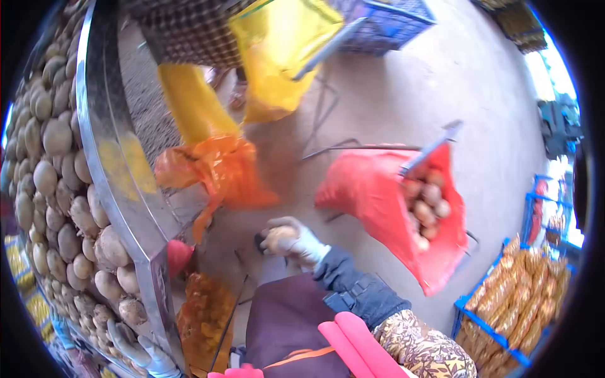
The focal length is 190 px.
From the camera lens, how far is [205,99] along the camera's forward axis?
21.60 inches

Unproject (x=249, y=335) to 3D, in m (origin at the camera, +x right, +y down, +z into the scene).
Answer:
(-0.142, 0.475, 0.469)

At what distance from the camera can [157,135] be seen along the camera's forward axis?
0.839 metres

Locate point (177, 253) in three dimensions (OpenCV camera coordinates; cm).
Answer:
(-61.8, 35.3, 84.4)

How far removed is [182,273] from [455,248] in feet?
4.581

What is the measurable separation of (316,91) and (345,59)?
0.267 metres

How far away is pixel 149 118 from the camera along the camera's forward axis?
824mm

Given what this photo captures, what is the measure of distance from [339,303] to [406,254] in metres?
0.175

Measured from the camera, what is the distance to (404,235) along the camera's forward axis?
13.10 inches

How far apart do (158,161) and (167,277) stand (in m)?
0.495

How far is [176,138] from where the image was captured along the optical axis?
2.888ft

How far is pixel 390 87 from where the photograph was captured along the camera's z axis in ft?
3.202

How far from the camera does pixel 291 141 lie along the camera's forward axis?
3.063 ft

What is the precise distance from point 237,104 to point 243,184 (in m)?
0.485

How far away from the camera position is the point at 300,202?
1.003 meters

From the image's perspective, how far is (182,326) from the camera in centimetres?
53.7

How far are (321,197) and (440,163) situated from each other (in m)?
0.600

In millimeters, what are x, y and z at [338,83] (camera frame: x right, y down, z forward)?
(236, -549, 894)
